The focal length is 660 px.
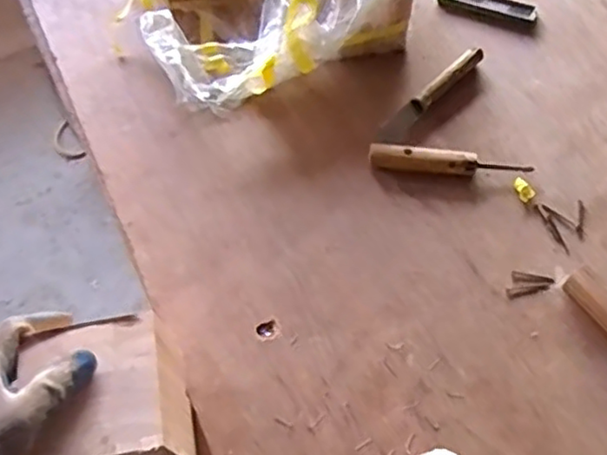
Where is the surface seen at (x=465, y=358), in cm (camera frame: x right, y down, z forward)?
(16.5, 13.3, 66.8)

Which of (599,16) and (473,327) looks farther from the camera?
(599,16)

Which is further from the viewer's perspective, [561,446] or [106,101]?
[106,101]

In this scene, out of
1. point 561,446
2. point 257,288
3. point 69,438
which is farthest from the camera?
point 257,288

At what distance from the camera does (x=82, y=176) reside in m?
1.743

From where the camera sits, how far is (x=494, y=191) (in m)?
0.751

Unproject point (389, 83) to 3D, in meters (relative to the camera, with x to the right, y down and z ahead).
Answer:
(0.107, -0.178, 0.818)

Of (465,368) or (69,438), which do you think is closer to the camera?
(69,438)

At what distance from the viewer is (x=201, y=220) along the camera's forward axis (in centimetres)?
76.0

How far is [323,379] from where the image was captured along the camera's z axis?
2.181 ft

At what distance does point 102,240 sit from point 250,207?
0.955 meters

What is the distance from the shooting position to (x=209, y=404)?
65.3cm

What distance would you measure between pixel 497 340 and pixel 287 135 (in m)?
0.348

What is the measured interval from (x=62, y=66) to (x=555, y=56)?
2.091 ft

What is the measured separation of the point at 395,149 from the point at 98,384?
16.43 inches

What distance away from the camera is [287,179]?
2.581 ft

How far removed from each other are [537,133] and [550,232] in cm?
13.7

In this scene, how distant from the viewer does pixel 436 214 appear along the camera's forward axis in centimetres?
74.4

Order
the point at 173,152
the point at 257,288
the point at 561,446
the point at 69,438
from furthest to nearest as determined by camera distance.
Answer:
1. the point at 173,152
2. the point at 257,288
3. the point at 561,446
4. the point at 69,438

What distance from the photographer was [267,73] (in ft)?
2.591

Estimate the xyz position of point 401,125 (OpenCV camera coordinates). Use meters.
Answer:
(0.118, -0.123, 0.793)

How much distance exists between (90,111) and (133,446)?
1.542 feet

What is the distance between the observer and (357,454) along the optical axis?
2.075 ft
